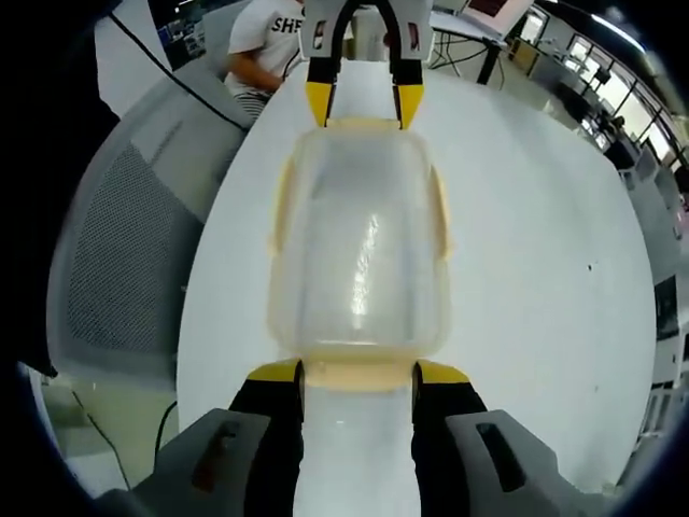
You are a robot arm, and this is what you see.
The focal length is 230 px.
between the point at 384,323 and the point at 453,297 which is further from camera The more distant is the point at 453,297.
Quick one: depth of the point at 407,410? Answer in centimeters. Depth: 18.0 cm.
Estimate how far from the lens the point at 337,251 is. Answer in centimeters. 20.3 cm.
